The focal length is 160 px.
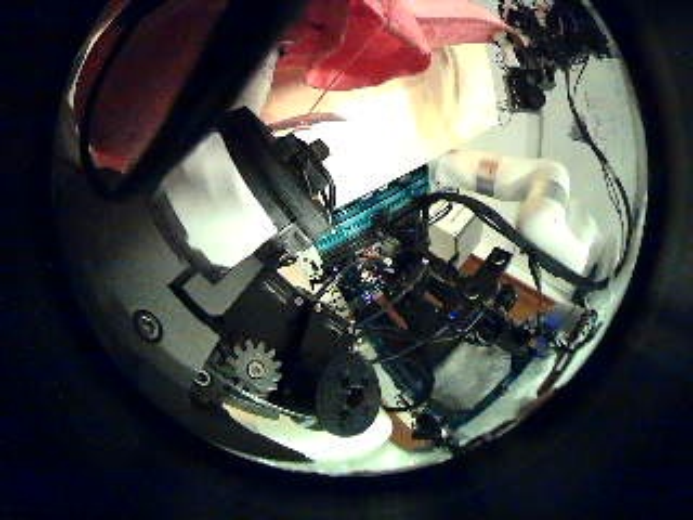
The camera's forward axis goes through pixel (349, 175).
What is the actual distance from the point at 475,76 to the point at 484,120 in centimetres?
14.1

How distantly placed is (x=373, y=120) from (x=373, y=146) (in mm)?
41

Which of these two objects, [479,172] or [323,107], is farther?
[479,172]

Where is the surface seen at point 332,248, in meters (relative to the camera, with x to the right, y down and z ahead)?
(-0.035, 0.152, 0.326)

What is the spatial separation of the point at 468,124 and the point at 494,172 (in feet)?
0.580

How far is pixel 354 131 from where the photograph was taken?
239mm

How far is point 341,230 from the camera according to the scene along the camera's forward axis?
32.5 cm

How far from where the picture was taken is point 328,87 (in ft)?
0.639

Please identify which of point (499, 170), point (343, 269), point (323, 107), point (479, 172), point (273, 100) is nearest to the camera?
point (273, 100)

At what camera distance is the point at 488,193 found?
279mm

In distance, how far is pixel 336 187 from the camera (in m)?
0.249

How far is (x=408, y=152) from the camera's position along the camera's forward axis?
0.966 ft

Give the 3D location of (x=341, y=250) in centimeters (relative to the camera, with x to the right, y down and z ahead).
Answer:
(-1.8, 16.4, 34.1)

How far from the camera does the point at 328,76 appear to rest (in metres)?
0.196

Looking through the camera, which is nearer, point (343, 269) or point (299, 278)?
point (299, 278)

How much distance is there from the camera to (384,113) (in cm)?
25.5

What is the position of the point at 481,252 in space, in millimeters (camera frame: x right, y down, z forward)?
(1178, 682, 1105)

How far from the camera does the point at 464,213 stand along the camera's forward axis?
1.000 m

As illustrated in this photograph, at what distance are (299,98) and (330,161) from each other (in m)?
0.096

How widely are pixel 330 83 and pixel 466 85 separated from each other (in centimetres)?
38.6

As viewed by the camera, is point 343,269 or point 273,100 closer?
point 273,100

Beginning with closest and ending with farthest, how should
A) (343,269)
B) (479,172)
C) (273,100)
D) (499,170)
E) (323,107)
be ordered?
(273,100) → (323,107) → (499,170) → (479,172) → (343,269)

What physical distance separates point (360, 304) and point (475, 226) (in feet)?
3.366
